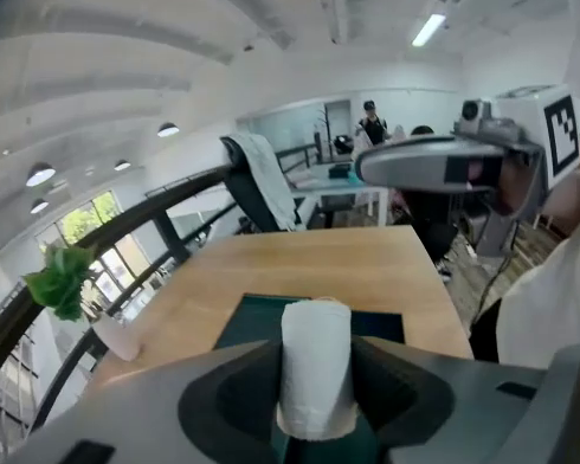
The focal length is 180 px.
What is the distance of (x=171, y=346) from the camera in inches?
12.67

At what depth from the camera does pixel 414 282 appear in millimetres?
315

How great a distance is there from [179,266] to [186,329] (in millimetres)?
435

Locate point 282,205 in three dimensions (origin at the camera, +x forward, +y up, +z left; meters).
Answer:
(0.943, 0.141, 0.041)

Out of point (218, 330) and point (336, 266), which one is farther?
point (336, 266)

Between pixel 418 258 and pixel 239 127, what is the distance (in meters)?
5.539

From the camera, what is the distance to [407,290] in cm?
30.3

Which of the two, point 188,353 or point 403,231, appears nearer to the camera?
point 188,353

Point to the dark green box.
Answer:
(388, 328)

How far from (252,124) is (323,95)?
2.204 metres

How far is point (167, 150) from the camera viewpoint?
484.5cm

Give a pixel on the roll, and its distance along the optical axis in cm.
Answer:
[315, 363], 7.6 cm

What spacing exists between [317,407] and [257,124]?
19.212 ft

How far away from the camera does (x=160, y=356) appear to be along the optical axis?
29.8 cm

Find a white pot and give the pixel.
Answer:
(117,337)

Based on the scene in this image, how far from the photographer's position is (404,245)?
43.4 cm

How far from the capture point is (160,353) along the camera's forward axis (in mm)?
306

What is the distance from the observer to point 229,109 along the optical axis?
160.19 inches

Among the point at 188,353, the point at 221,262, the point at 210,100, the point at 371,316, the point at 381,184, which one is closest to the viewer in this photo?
the point at 381,184

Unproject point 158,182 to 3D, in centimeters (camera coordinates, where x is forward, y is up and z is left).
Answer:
(554.1, 176.3, 458.9)
